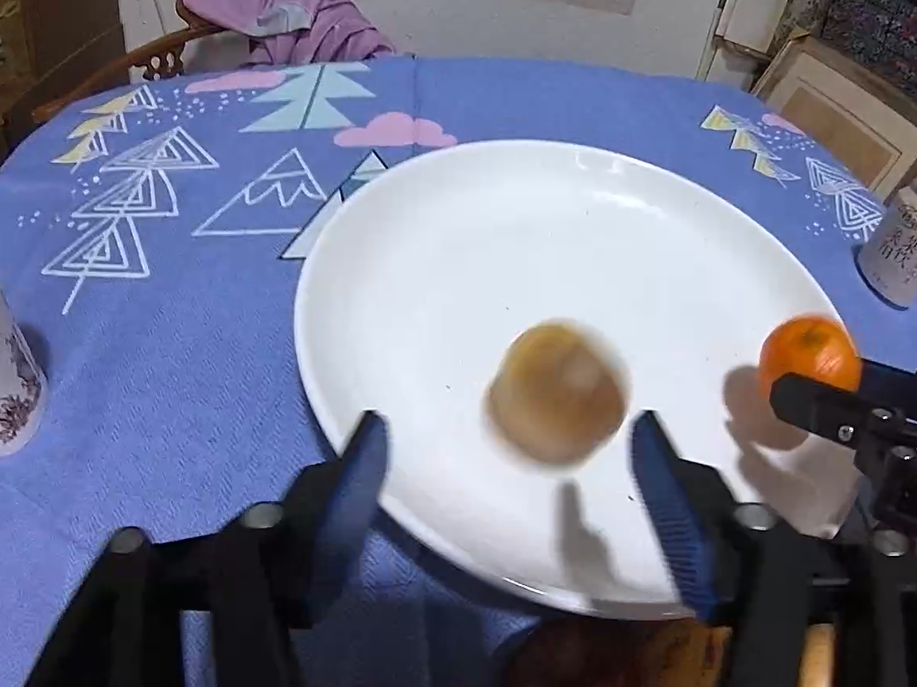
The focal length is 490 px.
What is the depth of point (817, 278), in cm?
30.0
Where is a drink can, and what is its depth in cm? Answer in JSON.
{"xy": [910, 254], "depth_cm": 27.1}
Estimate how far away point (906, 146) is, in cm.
84.8
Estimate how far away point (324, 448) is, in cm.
16.4
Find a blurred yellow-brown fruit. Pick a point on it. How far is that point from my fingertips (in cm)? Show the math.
Where the fingertips would meet: at (506, 427), depth ≈ 13.1 cm
Blurred yellow-brown fruit: at (557, 393), depth ≈ 14.1 cm
Forward = object depth − fingertip depth = 14.1 − 13.1 = 1.0 cm
Right of the fingertips ≈ 1.5 cm
Down from the fingertips ≈ -0.8 cm
Distance = √(forward² + right² + down²) = √(1.0² + 1.5² + (-0.8)²) = 2.0 cm
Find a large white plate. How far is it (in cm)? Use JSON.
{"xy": [516, 254], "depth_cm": 24.7}
